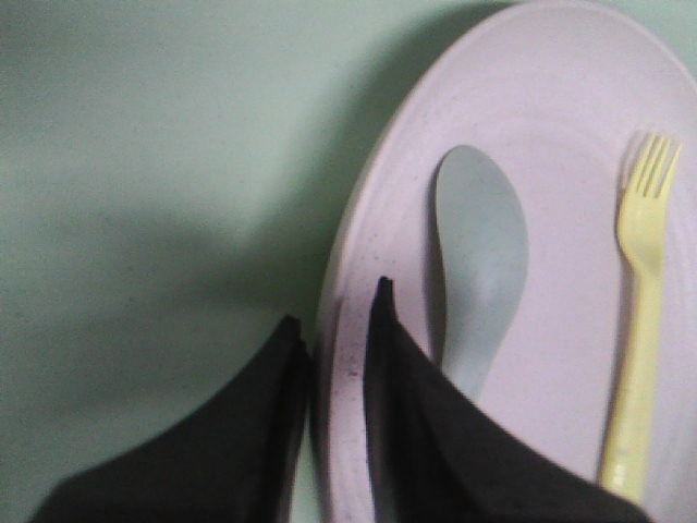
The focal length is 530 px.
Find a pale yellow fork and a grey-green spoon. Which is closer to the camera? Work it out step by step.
Pale yellow fork: at (645, 201), depth ≈ 22.6 cm
Grey-green spoon: at (482, 233), depth ≈ 16.4 cm
Compare the depths: 16.4 < 22.6
Closer: grey-green spoon
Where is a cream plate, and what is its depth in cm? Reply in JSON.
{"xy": [552, 84], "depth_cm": 18.7}
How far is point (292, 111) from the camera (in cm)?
14.6
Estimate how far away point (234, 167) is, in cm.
13.7
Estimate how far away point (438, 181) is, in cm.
16.3
